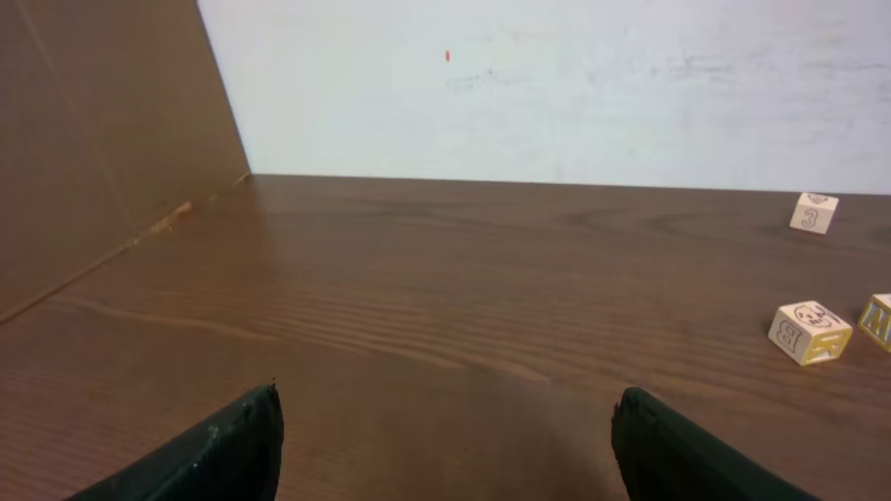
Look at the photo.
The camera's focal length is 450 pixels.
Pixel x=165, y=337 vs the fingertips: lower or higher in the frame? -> In the frame, pixel x=165, y=337 appears higher than the fingertips.
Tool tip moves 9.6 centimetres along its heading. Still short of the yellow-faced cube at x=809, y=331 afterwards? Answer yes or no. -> yes
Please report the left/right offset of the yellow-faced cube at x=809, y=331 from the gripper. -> The lateral move that lines the hand up with the yellow-faced cube at x=809, y=331 is 0.240 metres to the right.
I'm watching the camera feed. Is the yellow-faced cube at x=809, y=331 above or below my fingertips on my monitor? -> In the shot, the yellow-faced cube at x=809, y=331 is above the fingertips.
